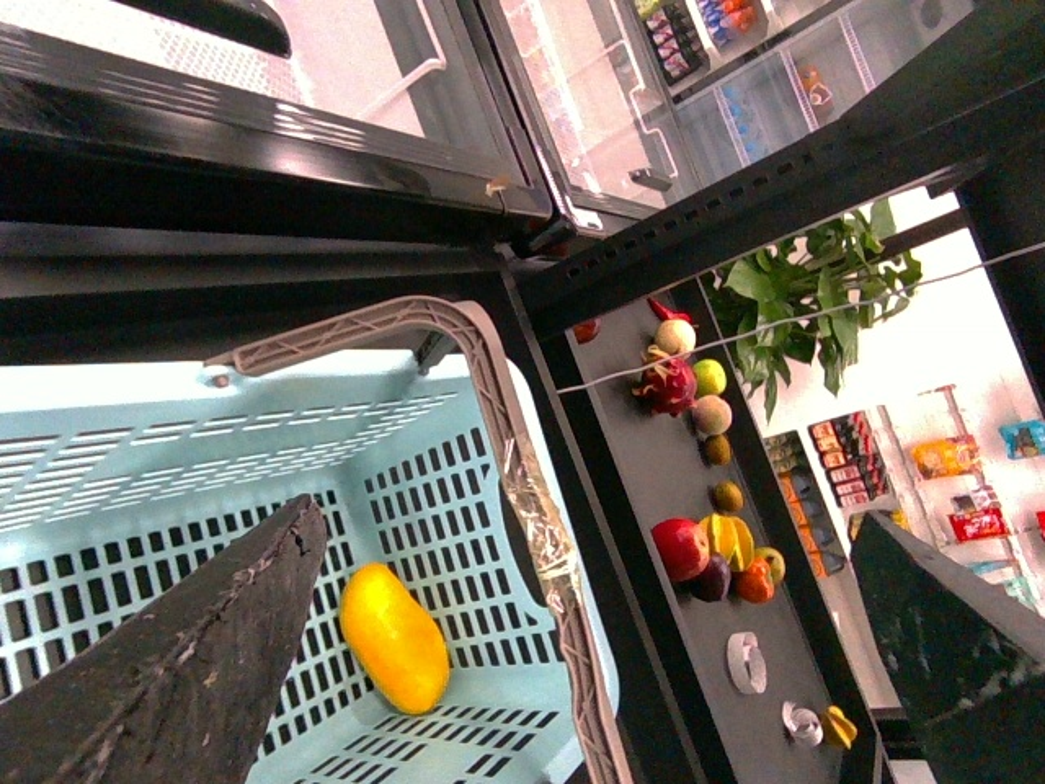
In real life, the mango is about 4.8 inches long.
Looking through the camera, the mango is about 20.3 inches away.
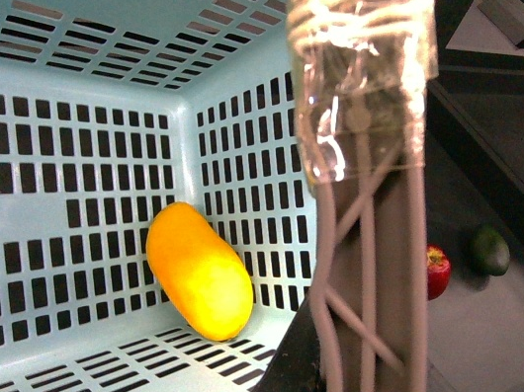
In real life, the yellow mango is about 4.3 inches long.
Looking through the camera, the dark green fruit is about 26.9 inches away.
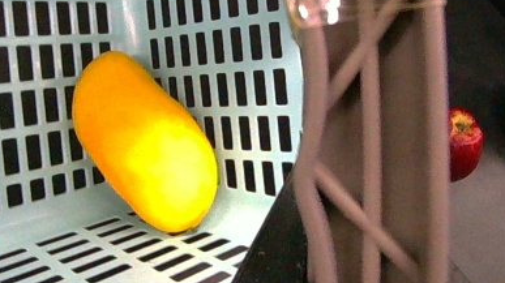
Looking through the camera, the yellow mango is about 10.8 inches away.
